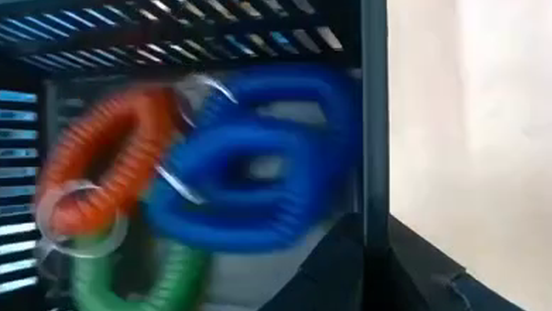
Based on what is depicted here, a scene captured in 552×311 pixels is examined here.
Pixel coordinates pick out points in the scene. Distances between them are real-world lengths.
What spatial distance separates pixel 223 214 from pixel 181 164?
22mm

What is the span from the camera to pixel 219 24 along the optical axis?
146 mm

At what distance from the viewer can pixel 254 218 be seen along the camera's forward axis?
13.9cm

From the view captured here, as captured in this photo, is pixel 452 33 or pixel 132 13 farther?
pixel 452 33

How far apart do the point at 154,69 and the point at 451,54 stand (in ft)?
0.619

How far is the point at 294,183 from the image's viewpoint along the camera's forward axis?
0.134 metres

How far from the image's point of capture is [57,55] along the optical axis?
7.42 inches

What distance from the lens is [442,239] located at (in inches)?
10.67

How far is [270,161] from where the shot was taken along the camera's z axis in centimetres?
15.5

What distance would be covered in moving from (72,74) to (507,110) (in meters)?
0.229

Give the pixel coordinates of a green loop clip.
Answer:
(134, 284)

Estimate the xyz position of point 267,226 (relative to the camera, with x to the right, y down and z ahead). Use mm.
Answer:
(-2, 21, 134)

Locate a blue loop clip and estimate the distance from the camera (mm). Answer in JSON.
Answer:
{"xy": [254, 164], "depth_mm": 157}

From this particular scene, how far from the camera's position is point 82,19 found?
0.490 ft

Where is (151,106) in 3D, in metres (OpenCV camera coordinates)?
(-0.043, -0.017, 0.166)

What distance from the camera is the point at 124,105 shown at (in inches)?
6.80

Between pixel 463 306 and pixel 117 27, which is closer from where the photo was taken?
pixel 463 306

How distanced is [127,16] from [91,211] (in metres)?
0.066

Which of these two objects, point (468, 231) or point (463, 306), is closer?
point (463, 306)

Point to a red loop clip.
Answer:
(108,157)
